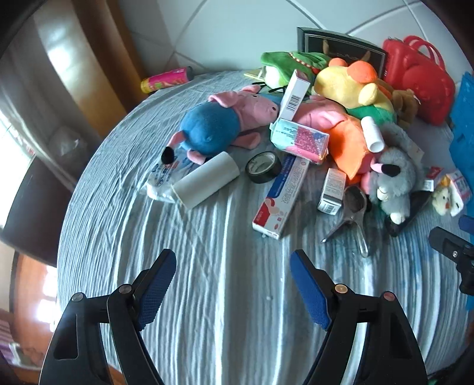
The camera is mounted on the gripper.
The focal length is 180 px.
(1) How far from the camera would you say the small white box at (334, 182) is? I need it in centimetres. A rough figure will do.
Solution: 23 centimetres.
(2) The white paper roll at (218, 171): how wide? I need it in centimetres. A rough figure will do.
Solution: 4 centimetres.
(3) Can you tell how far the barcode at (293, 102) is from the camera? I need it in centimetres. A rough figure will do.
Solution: 25 centimetres.
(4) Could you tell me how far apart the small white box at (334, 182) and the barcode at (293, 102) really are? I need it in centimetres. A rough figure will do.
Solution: 14 centimetres.
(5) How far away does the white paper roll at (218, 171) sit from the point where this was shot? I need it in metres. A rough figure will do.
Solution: 0.26 metres.
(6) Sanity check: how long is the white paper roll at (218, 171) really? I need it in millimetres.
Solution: 96 millimetres.
